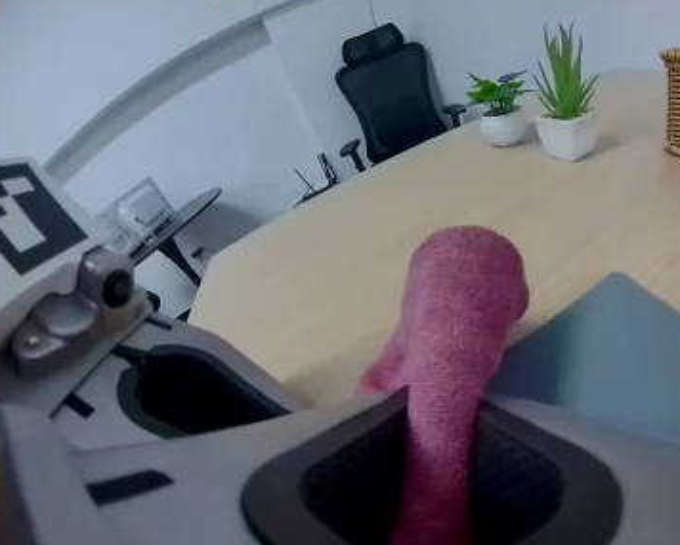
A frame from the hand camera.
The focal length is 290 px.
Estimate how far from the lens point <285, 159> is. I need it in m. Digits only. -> 1.88
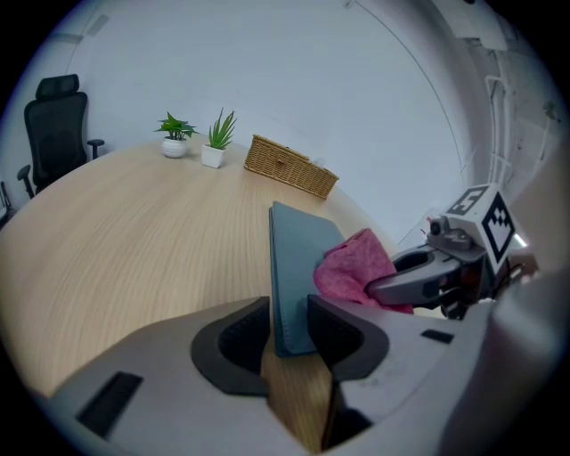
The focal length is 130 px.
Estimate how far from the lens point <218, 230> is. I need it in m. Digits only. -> 0.15
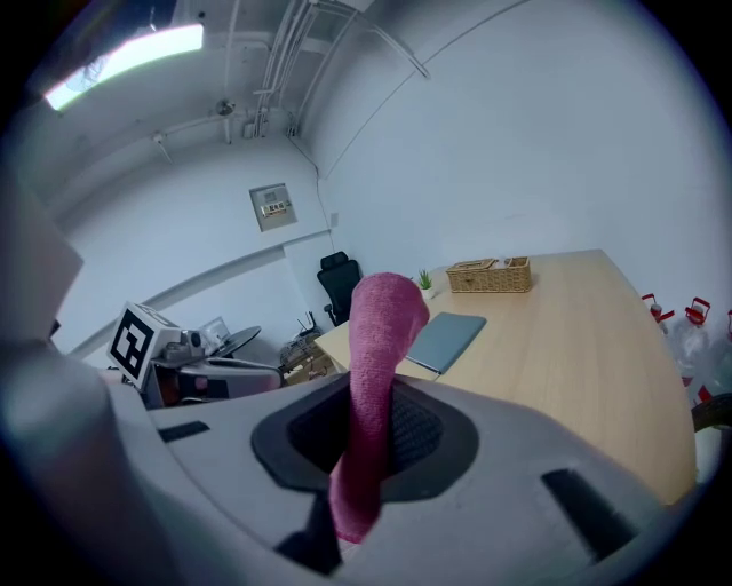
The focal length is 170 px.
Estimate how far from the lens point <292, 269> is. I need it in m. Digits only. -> 2.10
